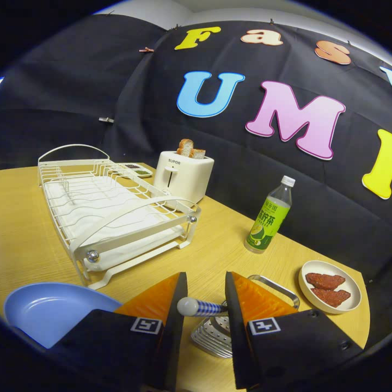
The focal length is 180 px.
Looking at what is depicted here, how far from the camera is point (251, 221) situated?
1.955 feet

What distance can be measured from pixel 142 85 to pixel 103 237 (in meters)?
1.05

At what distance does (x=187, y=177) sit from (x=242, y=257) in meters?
0.26

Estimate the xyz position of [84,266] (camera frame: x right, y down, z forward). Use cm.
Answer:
(-15.5, 10.6, 18.9)

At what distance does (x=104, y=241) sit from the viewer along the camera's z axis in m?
0.19

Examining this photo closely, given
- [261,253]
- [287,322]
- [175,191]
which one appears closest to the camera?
[287,322]

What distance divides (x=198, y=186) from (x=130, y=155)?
648 mm

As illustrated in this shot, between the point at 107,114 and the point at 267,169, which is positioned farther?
the point at 107,114

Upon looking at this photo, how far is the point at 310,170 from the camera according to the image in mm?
533

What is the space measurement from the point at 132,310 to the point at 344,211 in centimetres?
71.0

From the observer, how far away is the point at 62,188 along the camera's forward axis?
0.41 m

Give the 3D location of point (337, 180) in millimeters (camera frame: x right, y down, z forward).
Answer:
(499, -73, 487)

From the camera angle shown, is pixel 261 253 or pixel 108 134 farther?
pixel 108 134

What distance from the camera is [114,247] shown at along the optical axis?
21.0cm

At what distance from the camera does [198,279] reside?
0.27m

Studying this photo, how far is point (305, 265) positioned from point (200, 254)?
24.8cm

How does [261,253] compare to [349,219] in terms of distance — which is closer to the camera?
[261,253]

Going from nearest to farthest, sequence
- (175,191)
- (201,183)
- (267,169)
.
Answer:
(175,191) < (201,183) < (267,169)

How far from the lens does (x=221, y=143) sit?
69.0 centimetres

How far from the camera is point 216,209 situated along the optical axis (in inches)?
24.36

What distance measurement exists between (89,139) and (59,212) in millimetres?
775

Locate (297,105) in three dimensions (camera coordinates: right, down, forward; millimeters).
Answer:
(371, -399, 510)

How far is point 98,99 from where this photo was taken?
78.0cm
